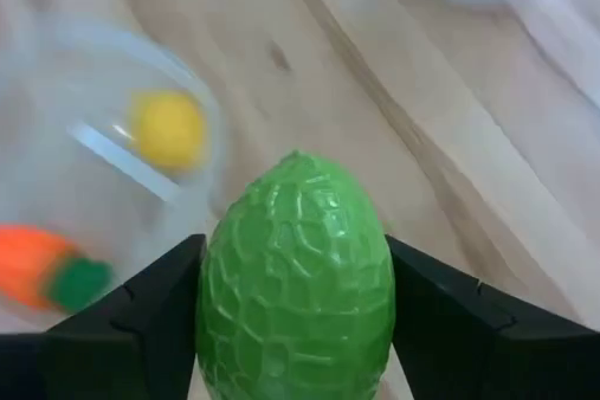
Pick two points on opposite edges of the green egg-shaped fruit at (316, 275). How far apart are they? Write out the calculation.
True size ≈ 4.3 cm
Edge pixels: (200, 275), (393, 275)
Size in pixels = 393 - 200 = 193 px
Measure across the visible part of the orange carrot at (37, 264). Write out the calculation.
True size ≈ 3.9 cm
Edge pixels: (19, 302), (53, 233)
Size in pixels = sqrt((53 - 19)^2 + (302 - 233)^2) = 77 px
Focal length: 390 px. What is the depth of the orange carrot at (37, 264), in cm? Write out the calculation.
Depth = focal length * true size / size in pixels = 390 * 3.9 / 77 = 19.8 cm
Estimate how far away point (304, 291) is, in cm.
7.4
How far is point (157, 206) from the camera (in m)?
0.241
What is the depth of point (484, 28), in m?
0.252
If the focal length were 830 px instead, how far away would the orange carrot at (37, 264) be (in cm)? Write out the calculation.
Depth = focal length * true size / size in pixels = 830 * 3.9 / 77 = 42.0 cm
